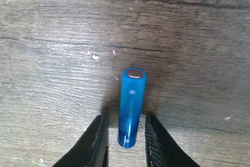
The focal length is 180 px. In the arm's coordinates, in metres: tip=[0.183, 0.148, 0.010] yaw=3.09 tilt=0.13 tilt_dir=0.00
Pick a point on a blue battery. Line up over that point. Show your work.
Blue battery: at (132, 105)
Where the gripper would land: (131, 126)
Error right in the image ≈ 0.001 m
Error up in the image ≈ 0.019 m
Image right, in the arm's axes = (cos(yaw), sin(yaw)) = (cos(3.09), sin(3.09)) = (-0.999, 0.052)
Image up, in the arm's axes = (-sin(yaw), cos(yaw)) = (-0.052, -0.999)
Move = error right · image right + error up · image up = 0.001 · (-0.999, 0.052) + 0.019 · (-0.052, -0.999) = (-0.002, -0.019) m
Goal = tip + move = (0.183, 0.148) + (-0.002, -0.019) = (0.181, 0.129) m
Distance to move = √((-0.002)² + (-0.019)²) = 0.019 m
Already lined up (within 0.02 m)? 0.019 < 0.02, so yes
